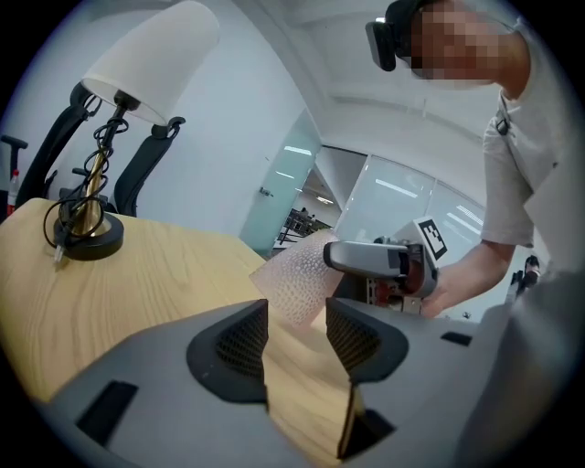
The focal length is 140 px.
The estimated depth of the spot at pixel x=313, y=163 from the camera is 234.6 centimetres.
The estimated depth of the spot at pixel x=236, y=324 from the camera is 5.8 centimetres.
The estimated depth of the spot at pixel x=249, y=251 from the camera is 42.4 centimetres.
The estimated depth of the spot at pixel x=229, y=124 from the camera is 104.3 centimetres.
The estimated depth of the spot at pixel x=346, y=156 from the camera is 231.3 centimetres.
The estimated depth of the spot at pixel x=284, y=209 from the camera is 233.2 centimetres.
